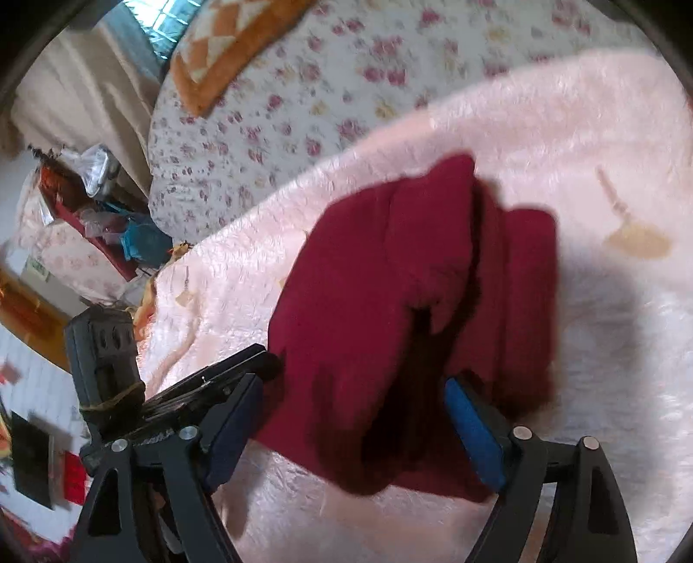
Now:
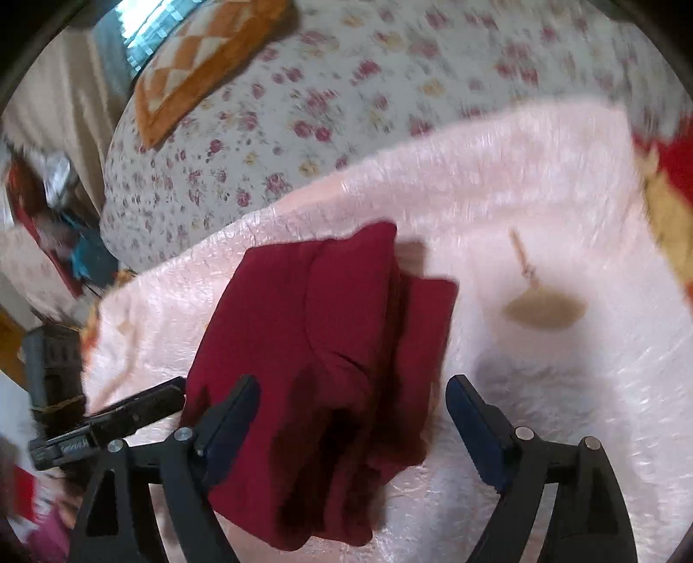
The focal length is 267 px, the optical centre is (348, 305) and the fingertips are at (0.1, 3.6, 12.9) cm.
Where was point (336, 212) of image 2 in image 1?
[425, 148]
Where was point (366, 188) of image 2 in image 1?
[455, 123]
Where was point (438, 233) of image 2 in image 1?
[530, 168]
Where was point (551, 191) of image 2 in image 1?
[625, 133]
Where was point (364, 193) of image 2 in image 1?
[453, 128]
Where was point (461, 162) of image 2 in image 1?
[544, 100]
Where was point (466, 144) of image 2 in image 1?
[546, 83]
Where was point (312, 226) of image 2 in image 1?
[399, 165]
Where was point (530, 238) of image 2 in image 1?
[615, 176]
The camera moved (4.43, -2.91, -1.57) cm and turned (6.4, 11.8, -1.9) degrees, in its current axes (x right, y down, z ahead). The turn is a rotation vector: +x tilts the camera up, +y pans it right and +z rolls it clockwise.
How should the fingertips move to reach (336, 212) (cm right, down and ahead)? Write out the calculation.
In image 1: (425, 148)
Lens distortion: too large to triangulate
Estimated depth: about 26.8 cm
Right of the camera: about -1.2 cm
Down from the camera: about -9.7 cm
From the fingertips = (right, down, depth) - fingertips = (-1.2, -9.7, 26.8) - (0.1, 3.6, 12.9) = (-1.3, -13.3, 13.9) cm
If I closed now, would that point be between the fingertips? no
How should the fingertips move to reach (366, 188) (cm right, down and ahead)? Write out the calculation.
In image 1: (455, 123)
Lens distortion: too large to triangulate
Estimated depth: about 23.9 cm
Right of the camera: about 1.7 cm
Down from the camera: about -11.2 cm
From the fingertips = (right, down, depth) - fingertips = (1.7, -11.2, 23.9) - (0.1, 3.6, 12.9) = (1.6, -14.8, 11.0) cm
If I closed now, would that point be between the fingertips? no
